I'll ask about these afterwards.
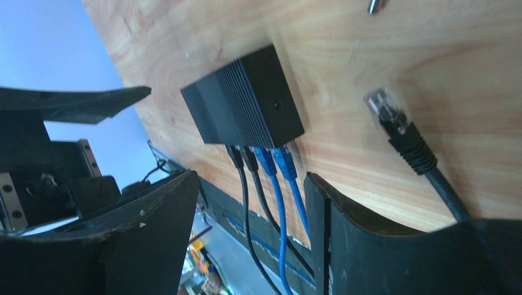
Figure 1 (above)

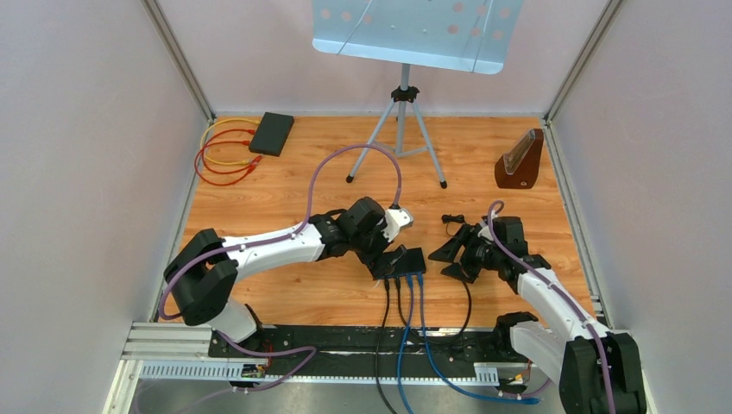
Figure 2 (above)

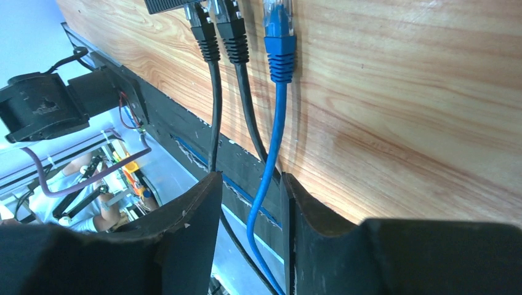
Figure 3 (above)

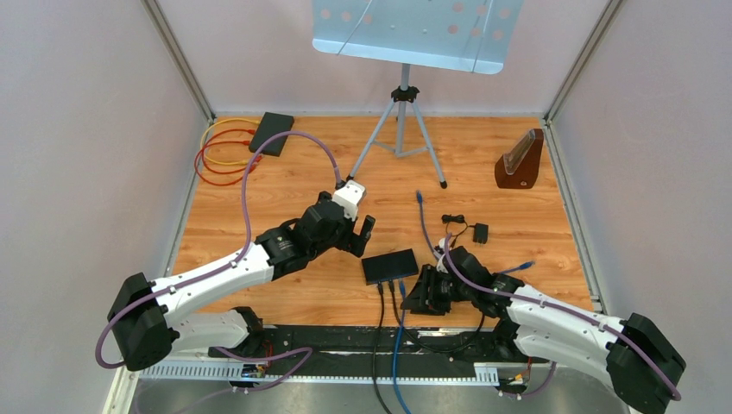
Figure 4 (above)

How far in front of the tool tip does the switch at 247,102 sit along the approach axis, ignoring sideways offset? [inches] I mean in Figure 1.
2
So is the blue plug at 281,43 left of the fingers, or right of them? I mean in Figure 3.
right
